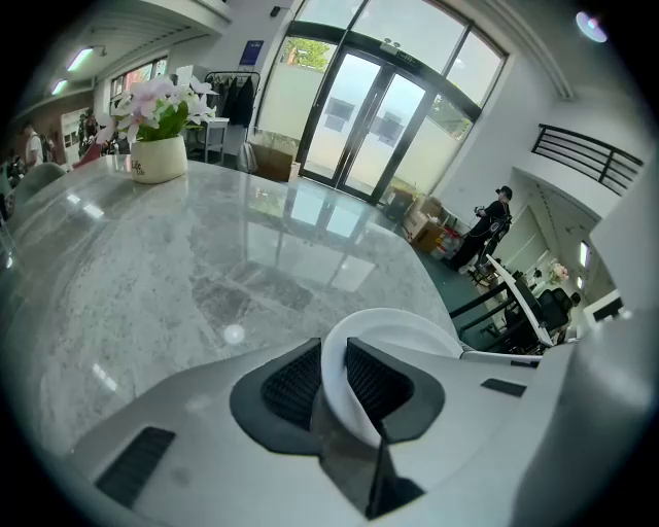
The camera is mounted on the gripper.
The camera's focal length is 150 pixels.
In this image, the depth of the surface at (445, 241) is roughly 218.2 centimetres.
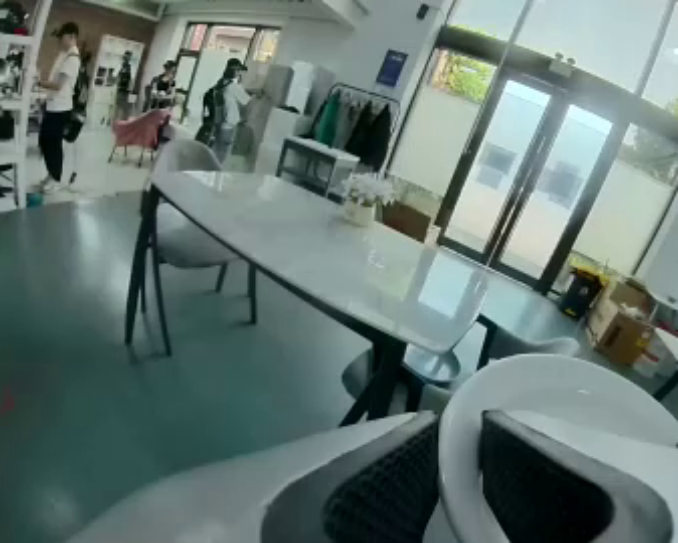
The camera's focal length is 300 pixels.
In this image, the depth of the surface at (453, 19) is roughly 295.4 centimetres.
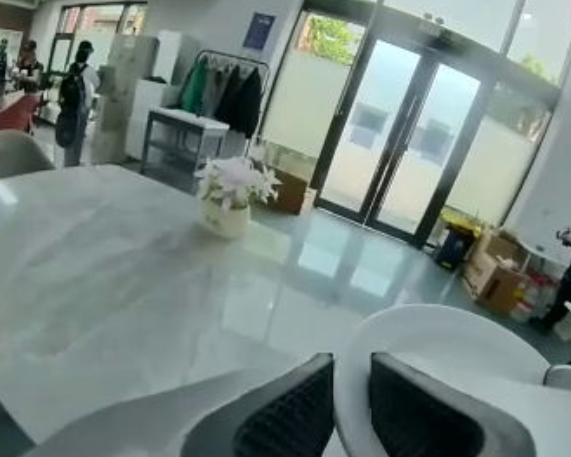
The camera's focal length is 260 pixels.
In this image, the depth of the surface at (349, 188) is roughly 322.9 centimetres.
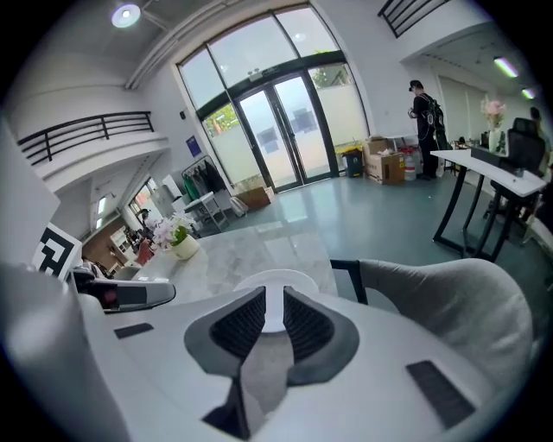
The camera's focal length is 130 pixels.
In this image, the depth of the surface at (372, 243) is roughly 106.6 centimetres.
